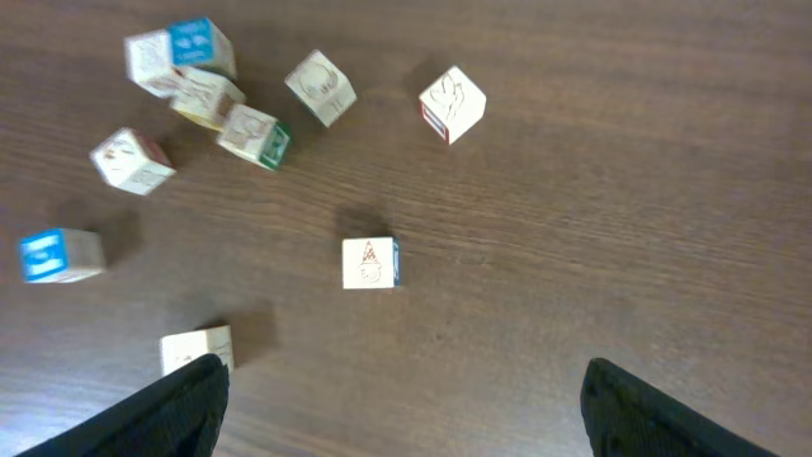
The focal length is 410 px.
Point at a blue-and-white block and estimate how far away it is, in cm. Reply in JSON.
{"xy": [201, 45], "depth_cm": 27.5}
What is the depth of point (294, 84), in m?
0.27
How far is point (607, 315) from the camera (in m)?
0.26
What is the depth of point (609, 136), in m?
0.27
